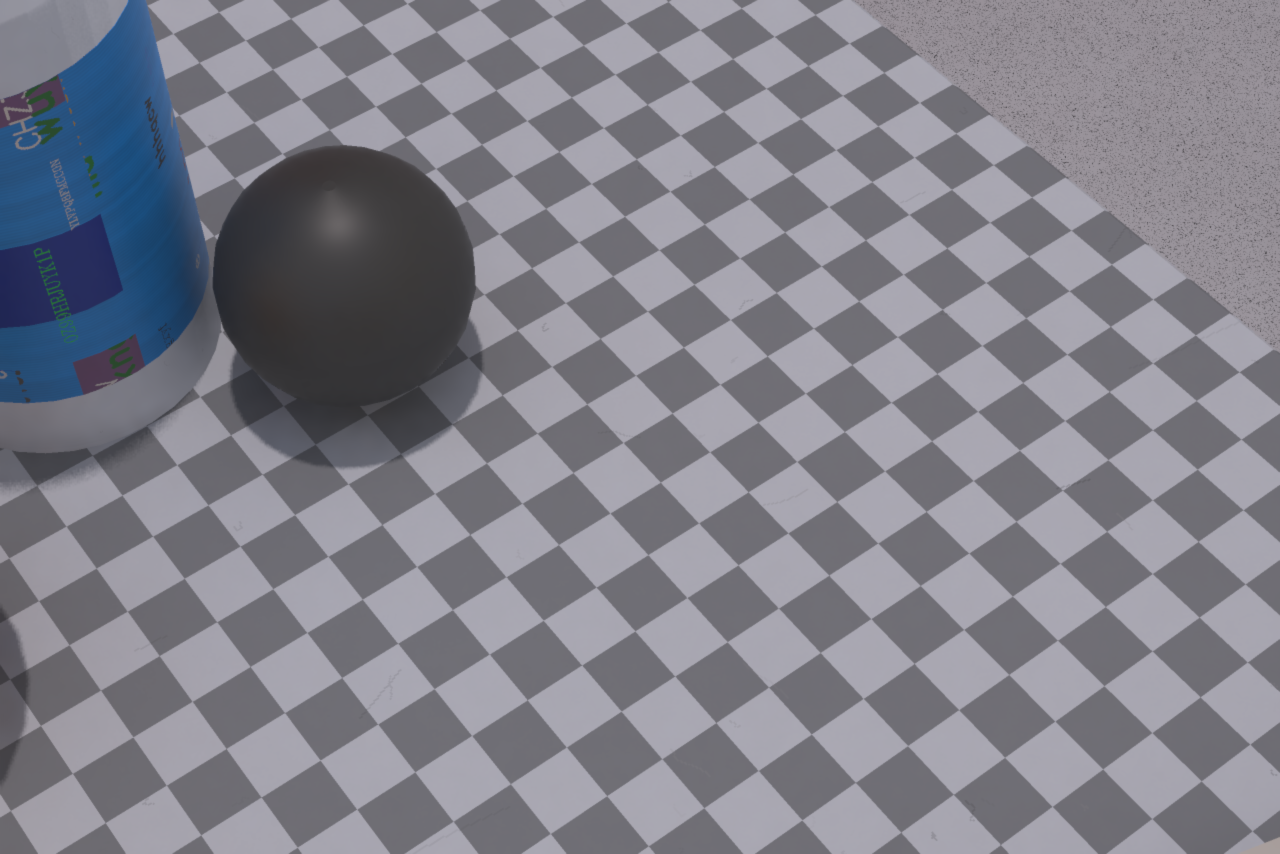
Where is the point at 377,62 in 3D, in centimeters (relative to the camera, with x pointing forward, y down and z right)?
(46.9, -7.8, -5.6)

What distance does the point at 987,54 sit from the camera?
1610 mm

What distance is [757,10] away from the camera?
18.79 inches

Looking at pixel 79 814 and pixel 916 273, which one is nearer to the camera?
pixel 79 814

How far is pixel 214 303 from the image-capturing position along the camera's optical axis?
41.8 centimetres

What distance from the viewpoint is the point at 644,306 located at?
0.426 meters

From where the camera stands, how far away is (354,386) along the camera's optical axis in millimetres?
388

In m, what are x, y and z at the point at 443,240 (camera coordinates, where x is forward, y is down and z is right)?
(0.387, -0.033, -0.035)

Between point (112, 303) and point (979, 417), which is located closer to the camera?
point (112, 303)

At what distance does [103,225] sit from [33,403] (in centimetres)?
4.3

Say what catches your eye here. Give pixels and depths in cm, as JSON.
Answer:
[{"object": "ball", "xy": [344, 276], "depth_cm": 37.6}]

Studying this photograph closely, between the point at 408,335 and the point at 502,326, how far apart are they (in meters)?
0.042

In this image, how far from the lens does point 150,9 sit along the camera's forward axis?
48.0cm

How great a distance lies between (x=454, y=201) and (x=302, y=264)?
72 millimetres

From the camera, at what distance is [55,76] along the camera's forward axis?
1.121 ft

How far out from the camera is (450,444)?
0.406 m

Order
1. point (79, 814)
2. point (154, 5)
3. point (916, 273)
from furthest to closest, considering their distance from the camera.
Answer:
point (154, 5)
point (916, 273)
point (79, 814)

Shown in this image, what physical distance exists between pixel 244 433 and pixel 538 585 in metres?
0.065
